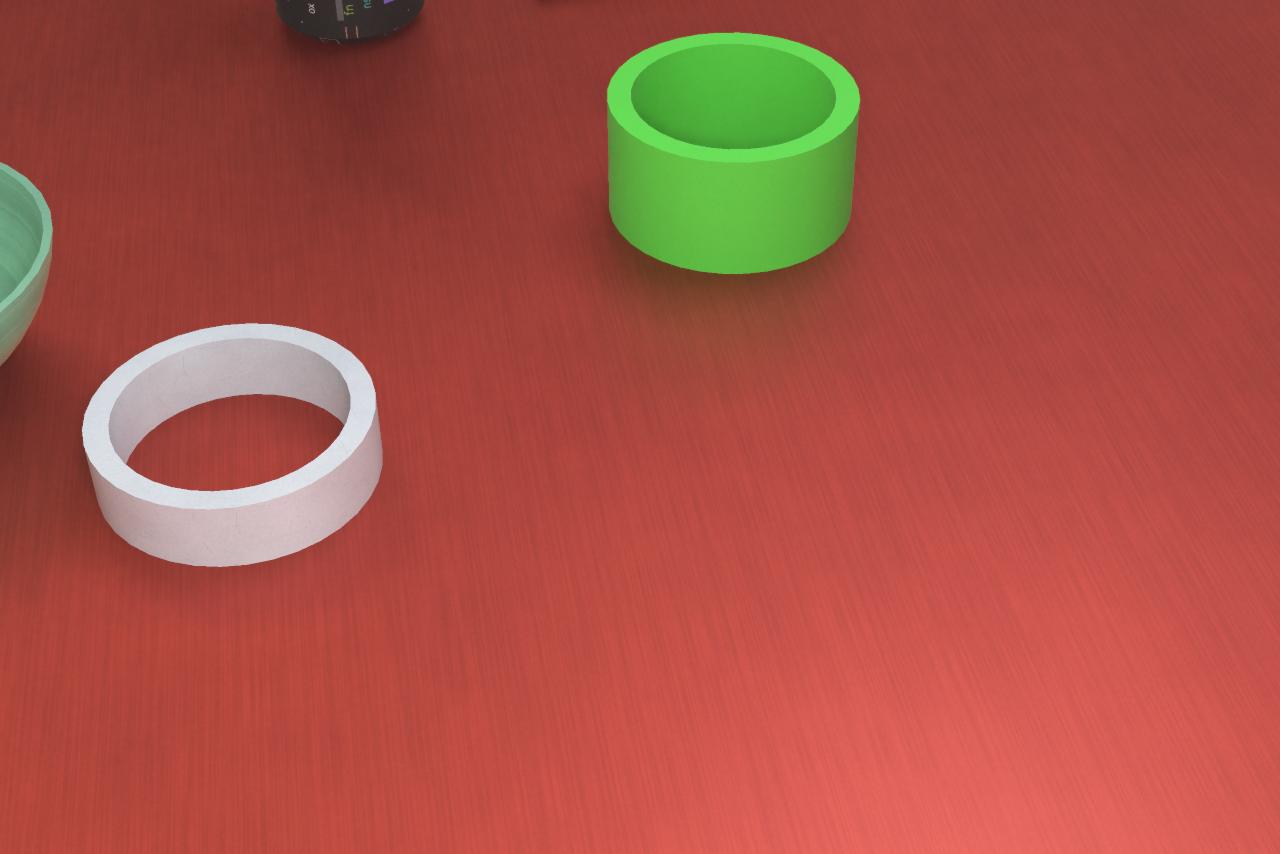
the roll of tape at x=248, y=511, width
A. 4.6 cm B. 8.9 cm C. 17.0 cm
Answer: B.
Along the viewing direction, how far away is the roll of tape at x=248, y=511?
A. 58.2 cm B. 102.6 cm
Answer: A.
